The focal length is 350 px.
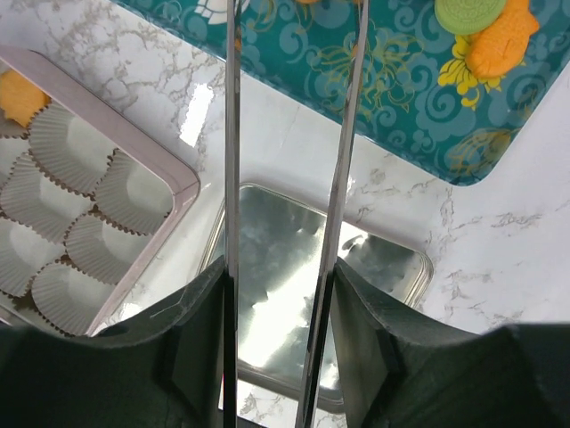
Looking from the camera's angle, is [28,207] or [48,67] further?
[28,207]

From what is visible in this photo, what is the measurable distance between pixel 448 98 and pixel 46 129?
305 mm

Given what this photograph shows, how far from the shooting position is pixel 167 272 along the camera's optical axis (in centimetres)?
31.9

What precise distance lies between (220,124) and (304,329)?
199 mm

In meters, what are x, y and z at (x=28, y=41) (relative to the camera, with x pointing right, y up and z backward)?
(-0.202, 0.137, -0.272)

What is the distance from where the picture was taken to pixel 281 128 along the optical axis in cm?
27.9

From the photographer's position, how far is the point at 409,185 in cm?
28.6

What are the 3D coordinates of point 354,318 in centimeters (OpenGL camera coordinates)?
(1.9, -2.8, -9.3)

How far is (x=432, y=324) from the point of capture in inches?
3.07

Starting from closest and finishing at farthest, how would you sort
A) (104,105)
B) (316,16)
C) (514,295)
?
(316,16) → (104,105) → (514,295)

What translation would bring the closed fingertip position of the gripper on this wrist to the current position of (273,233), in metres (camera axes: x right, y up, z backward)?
(-0.006, 0.005, -0.153)

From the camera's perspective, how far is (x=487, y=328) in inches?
12.45

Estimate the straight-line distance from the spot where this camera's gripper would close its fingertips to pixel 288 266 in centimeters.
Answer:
16.3

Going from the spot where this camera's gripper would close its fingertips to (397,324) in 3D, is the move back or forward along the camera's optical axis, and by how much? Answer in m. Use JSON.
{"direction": "back", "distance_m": 0.072}

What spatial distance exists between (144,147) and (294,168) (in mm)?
117

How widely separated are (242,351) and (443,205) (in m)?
0.23

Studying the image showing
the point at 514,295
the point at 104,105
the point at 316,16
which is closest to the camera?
the point at 316,16

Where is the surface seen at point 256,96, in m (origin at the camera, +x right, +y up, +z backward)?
(-0.022, 0.093, -0.274)

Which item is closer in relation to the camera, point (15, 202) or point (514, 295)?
point (15, 202)

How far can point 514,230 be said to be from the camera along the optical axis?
29.0 cm

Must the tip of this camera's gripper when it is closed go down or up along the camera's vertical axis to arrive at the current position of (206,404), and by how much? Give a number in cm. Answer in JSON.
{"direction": "down", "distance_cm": 3.2}

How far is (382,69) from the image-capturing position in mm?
259

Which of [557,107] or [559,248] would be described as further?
[559,248]

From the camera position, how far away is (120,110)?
0.28m

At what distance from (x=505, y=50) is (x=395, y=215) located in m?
0.14

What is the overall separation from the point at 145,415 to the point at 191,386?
21 millimetres

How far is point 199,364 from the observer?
0.09m
